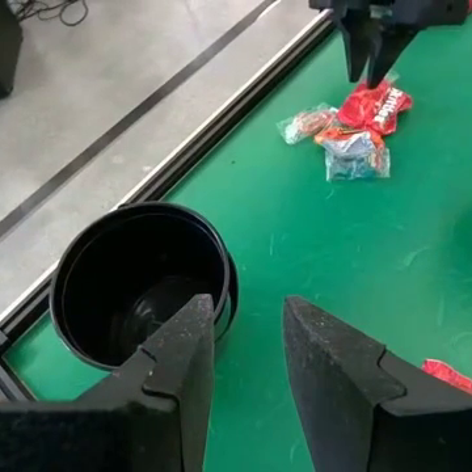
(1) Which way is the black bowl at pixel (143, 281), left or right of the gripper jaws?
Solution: Left.
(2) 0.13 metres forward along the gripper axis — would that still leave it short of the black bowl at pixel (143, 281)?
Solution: Yes.
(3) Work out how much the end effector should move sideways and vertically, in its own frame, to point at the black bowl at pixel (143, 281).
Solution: 0.081 metres to the left, then 0.134 metres down.
